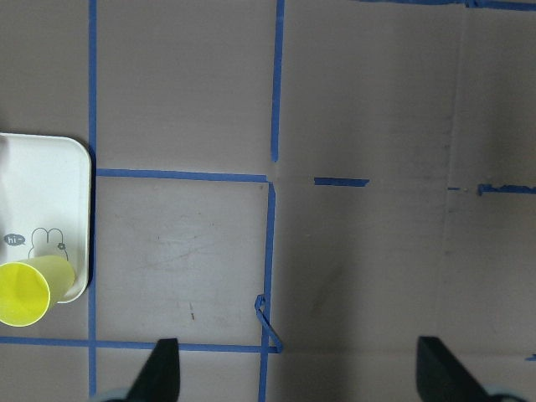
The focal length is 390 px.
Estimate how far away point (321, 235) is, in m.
0.530
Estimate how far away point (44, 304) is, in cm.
47.9
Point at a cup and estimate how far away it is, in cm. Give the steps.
Pixel: (34, 284)
Opposite edges: (37, 257), (37, 320)
Apparent size = 320 - 257 = 63 px
True size ≈ 7.4 cm
Depth = focal length · true size / apparent size = 390 · 7.4 / 63 = 45.8 cm
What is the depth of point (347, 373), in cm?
55.0
